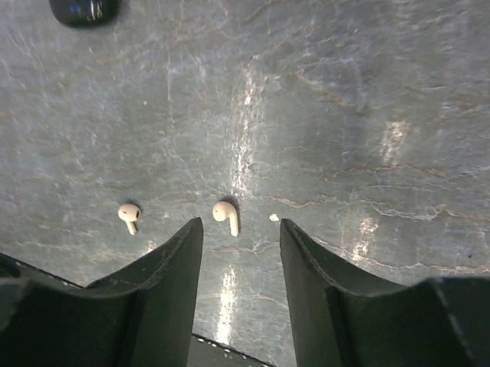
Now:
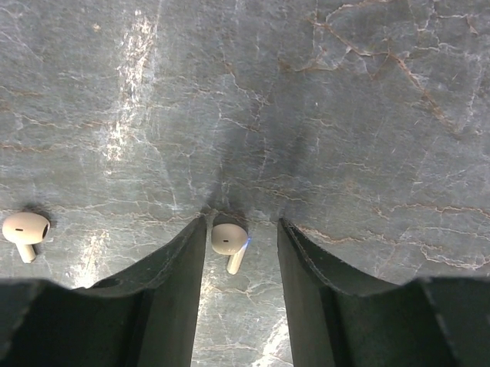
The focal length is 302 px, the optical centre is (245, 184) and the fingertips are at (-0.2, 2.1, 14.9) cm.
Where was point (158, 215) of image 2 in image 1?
[190, 199]
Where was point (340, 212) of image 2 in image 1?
[297, 183]
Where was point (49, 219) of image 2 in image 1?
[140, 208]
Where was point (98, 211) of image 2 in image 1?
[161, 200]
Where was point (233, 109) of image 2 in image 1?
[214, 128]
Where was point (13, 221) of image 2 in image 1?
[122, 208]
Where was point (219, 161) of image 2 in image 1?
[214, 160]
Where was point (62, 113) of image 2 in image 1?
[138, 148]
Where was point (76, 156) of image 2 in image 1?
[146, 170]
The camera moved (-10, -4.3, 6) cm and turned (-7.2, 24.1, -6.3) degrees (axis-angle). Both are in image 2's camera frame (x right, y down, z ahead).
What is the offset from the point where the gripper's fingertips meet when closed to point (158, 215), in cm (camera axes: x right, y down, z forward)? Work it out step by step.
Match in image 1: (190, 199)
Lens distortion: small
Corrected for the turn = (190, 199) rotated by (7.2, -24.1, 6.3) degrees = (38, 144)
Parallax in x = 38 - 158 = -120 px
Pixels from centre = 38 - 245 = -207 px
Depth = (focal length * move right - pixels from centre * move ahead) / parallax = (302 * (-10) - (-207) * 6) / (-120) = (-3020 - (-1242)) / (-120) = -1778 / (-120) = 14.8 cm
Right of the camera = (x - centre x) * depth / focal length = (158 - 245) * 14.8 / 302 = -4.3 cm
Down from the camera = (y - centre y) * depth / focal length = (215 - 184) * 14.8 / 302 = 1.5 cm
Offset = (right, down, depth) - fingertips = (-4.3, 1.5, 14.8) - (-0.2, 2.1, 14.9) = (-4.1, -0.6, -0.1) cm
Between the fingers? maybe
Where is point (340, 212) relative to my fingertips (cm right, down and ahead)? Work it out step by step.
Match in image 1: (297, 183)
Lens distortion: small
Corrected for the turn = (297, 183) rotated by (7.2, -24.1, 6.3) degrees = (170, 143)
Parallax in x = 170 - 340 = -170 px
Pixels from centre = 170 - 245 = -75 px
Depth = (focal length * move right - pixels from centre * move ahead) / parallax = (302 * (-10) - (-75) * 6) / (-170) = (-3020 - (-450)) / (-170) = -2570 / (-170) = 15.1 cm
Right of the camera = (x - centre x) * depth / focal length = (340 - 245) * 15.1 / 302 = 4.8 cm
Down from the camera = (y - centre y) * depth / focal length = (212 - 184) * 15.1 / 302 = 1.4 cm
Offset = (right, down, depth) - fingertips = (4.8, 1.4, 15.1) - (-0.2, 2.1, 14.9) = (5.0, -0.7, 0.2) cm
Between the fingers? no
